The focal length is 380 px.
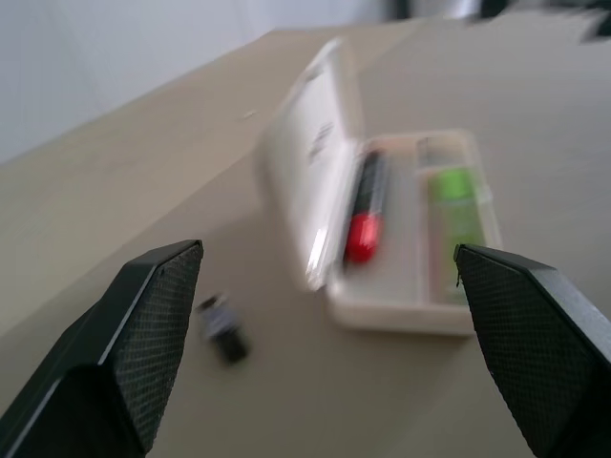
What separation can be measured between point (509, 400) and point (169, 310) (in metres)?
0.07

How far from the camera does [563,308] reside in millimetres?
64

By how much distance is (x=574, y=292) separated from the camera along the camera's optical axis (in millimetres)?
69

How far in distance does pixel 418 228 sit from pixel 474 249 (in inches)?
5.53

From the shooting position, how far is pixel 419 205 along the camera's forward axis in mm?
250

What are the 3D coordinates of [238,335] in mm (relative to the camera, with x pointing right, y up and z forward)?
(-33, -52, 182)

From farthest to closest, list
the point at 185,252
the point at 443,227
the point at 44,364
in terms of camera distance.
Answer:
1. the point at 443,227
2. the point at 185,252
3. the point at 44,364

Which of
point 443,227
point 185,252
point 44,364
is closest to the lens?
point 44,364

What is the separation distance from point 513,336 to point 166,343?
71 mm

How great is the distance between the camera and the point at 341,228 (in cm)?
23.3

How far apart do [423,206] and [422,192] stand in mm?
17

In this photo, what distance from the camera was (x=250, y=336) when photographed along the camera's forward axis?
0.614ft

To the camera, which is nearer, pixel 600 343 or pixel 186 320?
pixel 600 343

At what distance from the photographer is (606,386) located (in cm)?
5.6

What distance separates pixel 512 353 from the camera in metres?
0.08

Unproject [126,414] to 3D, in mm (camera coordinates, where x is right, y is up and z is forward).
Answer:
(-29, -30, 61)

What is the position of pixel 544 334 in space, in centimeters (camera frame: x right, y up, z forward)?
(4.3, -1.9, 6.7)

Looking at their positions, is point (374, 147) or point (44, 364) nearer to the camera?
point (44, 364)

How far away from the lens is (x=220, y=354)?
0.591 feet

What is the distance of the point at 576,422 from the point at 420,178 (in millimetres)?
229

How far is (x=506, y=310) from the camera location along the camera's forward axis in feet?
0.26
